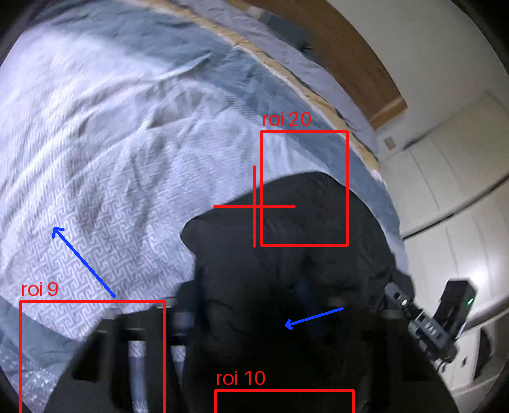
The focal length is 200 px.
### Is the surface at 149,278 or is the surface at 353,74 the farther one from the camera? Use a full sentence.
Between the surface at 353,74 and the surface at 149,278, the one that lies farther from the camera is the surface at 353,74.

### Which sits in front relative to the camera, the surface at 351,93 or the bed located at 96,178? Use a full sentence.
Between the surface at 351,93 and the bed located at 96,178, the one that comes first in depth is the bed located at 96,178.

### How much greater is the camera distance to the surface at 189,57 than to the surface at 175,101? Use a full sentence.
In this image, the surface at 189,57 is behind the surface at 175,101 by roughly 6.0 centimetres.

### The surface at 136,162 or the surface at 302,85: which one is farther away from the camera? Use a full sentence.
Checking the surface at 136,162 against the surface at 302,85, the farther from the camera turns out to be the surface at 302,85.

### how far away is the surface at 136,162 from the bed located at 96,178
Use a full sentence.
The 3D distance between the bed located at 96,178 and the surface at 136,162 comes to 3.8 centimetres.

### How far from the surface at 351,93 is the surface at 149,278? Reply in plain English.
Straight-line distance, the surface at 149,278 to the surface at 351,93: 151.1 centimetres.

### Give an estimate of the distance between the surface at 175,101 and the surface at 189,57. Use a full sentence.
A string stretched from the surface at 175,101 to the surface at 189,57 would measure 15.9 centimetres.

